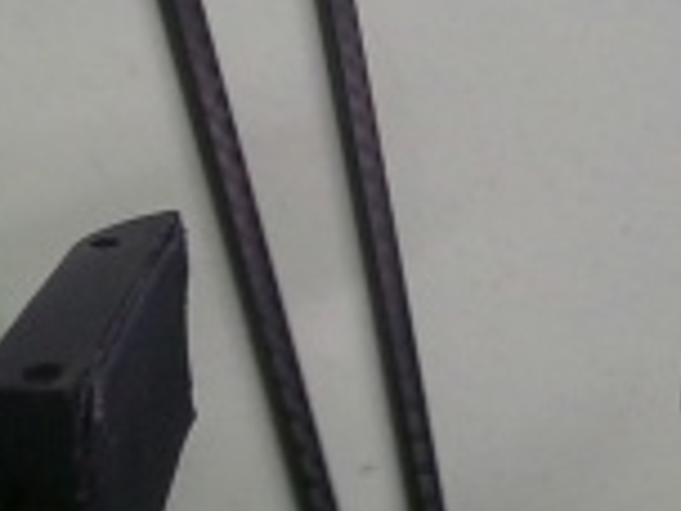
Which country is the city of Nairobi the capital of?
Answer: Nairobi is the capital of Kenya.
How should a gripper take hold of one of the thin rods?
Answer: Close the jaws gently across its narrow width, keeping clear of the rod beside it.
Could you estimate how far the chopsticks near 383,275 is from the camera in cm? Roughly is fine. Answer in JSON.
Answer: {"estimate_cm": 16}
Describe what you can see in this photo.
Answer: Long, thin dark rods with a faintly woven pattern run across a plain pale surface. A dark, angular piece with holes in it, probably part of the gripper, reaches in from the lower left. The picture is a little blurry and the rest of the surface is mostly bare.
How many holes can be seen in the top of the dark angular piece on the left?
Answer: Two holes can be seen in it.
